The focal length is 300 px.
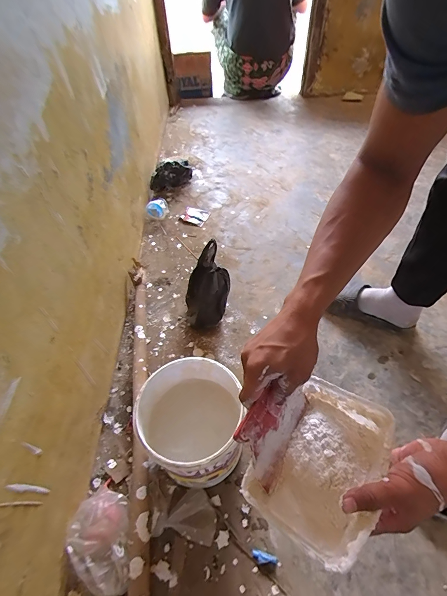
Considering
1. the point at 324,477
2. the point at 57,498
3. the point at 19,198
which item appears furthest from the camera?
the point at 57,498

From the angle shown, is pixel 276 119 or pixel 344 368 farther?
pixel 276 119

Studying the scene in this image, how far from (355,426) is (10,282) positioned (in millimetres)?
483

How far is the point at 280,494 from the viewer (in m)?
0.363

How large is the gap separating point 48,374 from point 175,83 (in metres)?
1.989

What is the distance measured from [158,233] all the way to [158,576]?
89.2 cm

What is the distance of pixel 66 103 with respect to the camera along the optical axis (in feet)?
1.866

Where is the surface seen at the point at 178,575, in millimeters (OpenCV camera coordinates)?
(-75, 460, 502)

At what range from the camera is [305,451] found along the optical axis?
36.8 cm

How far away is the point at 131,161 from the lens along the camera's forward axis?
1.027m

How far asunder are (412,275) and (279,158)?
95.7 cm

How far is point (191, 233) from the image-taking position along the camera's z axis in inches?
41.94

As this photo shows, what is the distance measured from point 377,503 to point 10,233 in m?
0.523

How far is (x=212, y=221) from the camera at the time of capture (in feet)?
3.625

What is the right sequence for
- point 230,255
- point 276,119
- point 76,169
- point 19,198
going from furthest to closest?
point 276,119 → point 230,255 → point 76,169 → point 19,198

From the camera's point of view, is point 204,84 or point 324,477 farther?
point 204,84

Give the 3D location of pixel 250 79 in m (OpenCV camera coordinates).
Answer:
(0.150, -1.216, 1.687)

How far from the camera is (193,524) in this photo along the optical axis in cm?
53.0

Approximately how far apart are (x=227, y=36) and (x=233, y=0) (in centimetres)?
15.6

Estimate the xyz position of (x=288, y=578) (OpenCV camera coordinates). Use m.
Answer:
(0.107, 0.463, 0.500)

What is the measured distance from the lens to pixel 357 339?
2.491 ft

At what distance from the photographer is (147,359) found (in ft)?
2.409
